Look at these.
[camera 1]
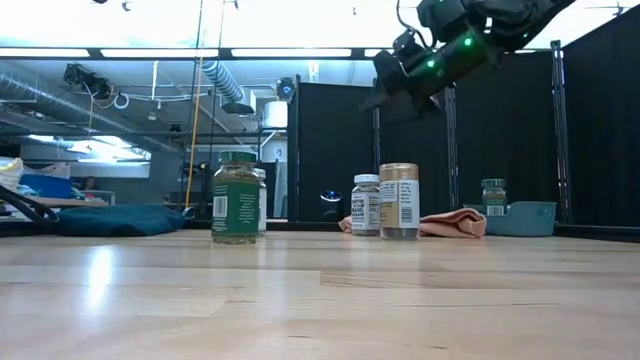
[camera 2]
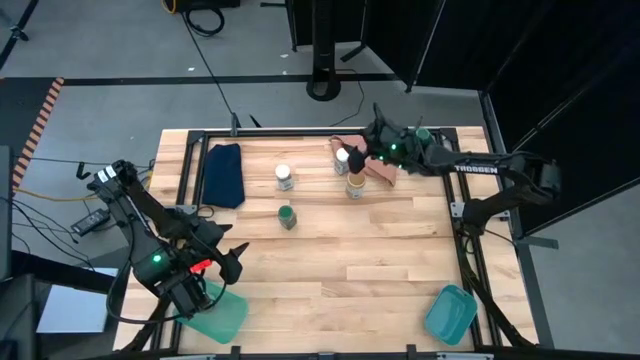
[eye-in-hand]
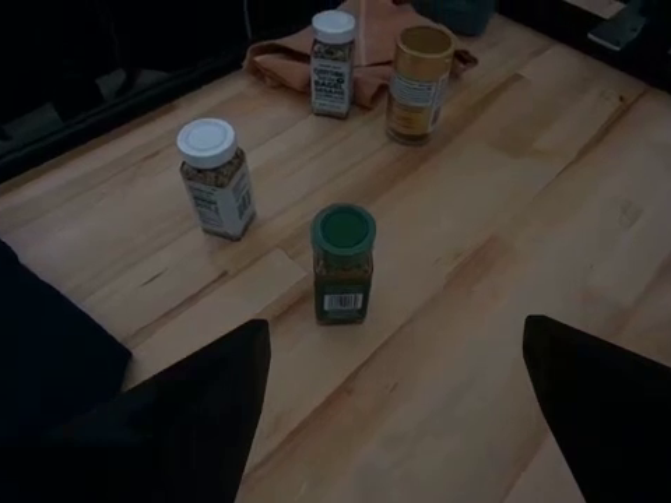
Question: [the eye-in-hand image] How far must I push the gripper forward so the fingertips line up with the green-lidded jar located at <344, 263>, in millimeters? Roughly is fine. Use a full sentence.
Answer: Projected onto the approach axis, the distance from the fingertips to the green-lidded jar located at <344, 263> comes to 190 mm.

